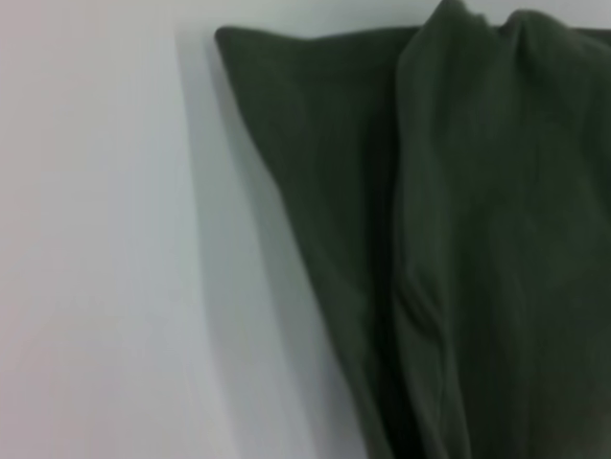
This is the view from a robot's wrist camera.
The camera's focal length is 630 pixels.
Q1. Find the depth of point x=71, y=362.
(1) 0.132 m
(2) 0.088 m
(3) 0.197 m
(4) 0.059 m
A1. (3)

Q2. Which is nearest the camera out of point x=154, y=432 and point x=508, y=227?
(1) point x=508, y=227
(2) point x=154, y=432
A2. (2)

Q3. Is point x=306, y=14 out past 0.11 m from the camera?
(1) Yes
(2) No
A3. (1)

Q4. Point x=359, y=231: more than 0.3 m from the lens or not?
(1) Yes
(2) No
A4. (2)

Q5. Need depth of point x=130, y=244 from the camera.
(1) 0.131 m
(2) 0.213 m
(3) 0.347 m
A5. (2)

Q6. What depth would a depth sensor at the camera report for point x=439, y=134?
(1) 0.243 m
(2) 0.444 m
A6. (1)

